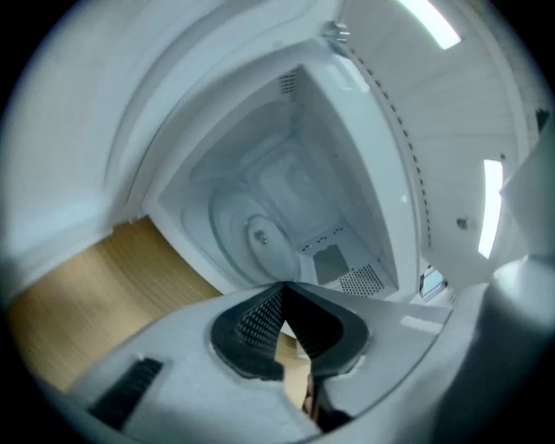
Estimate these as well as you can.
**Question:** Estimate how far from the lens the surface at 290,148 is. Report lengths in inches. Return JSON.
**Answer:** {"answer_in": 11.3}

**Question:** Estimate the distance between the camera and the surface at 297,210. Report lengths in inches. Return JSON.
**Answer:** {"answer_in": 13.9}

**Question:** Compute the depth of the surface at 353,125 in camera coordinates. Report lengths in inches. Return JSON.
**Answer:** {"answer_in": 3.3}

